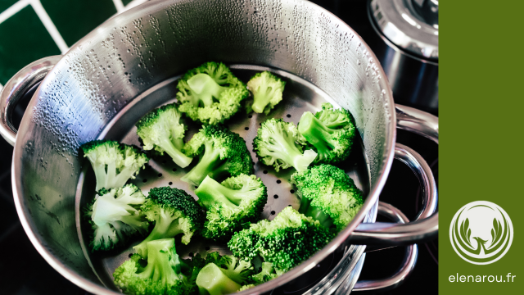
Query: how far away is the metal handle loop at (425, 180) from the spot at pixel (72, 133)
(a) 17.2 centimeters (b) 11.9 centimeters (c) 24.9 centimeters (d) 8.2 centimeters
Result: (c)
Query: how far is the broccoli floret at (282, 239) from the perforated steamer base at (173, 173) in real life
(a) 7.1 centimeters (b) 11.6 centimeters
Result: (b)
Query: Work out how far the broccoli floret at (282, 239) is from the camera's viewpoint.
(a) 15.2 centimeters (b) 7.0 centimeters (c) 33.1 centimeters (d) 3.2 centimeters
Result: (c)
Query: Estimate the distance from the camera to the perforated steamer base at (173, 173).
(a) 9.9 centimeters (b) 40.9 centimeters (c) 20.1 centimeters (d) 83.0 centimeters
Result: (b)
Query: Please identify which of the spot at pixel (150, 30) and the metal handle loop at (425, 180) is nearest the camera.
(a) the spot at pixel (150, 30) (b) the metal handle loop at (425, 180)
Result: (b)
